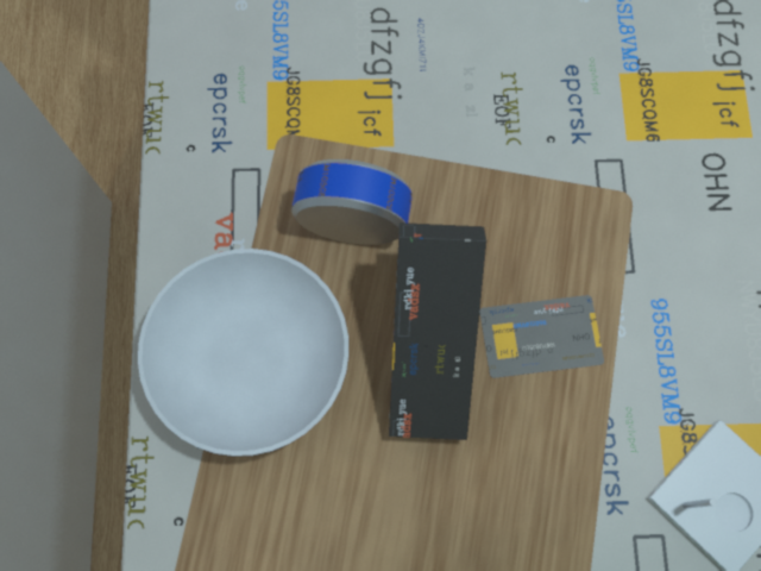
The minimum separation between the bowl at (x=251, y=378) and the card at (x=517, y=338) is 108 mm.
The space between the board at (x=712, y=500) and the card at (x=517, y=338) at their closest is 87 mm.
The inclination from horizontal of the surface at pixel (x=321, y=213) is 90°.
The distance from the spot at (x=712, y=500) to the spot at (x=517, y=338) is 175 mm.
